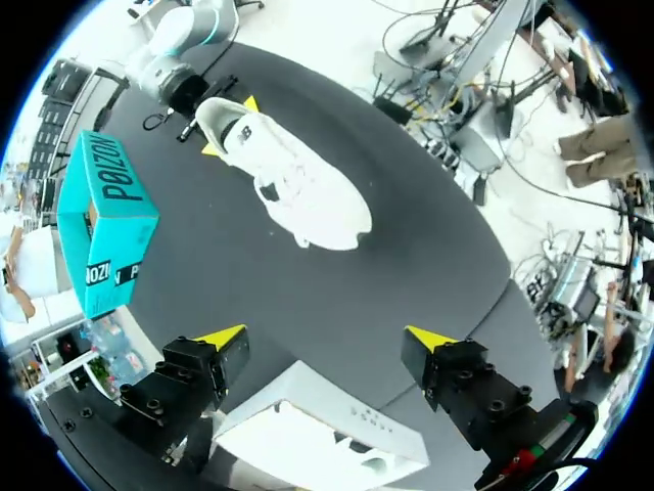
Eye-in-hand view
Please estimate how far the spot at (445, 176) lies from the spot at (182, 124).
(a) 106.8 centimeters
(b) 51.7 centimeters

(b)

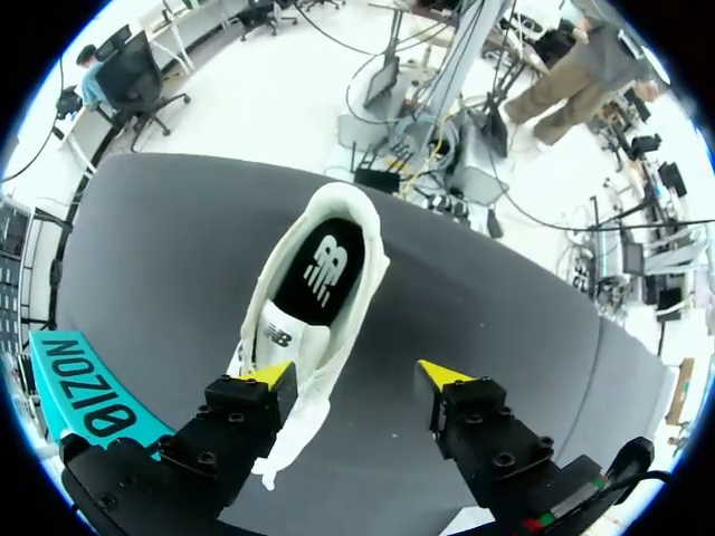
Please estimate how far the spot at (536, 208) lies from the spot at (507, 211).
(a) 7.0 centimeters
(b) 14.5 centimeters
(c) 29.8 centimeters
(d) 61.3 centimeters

(c)

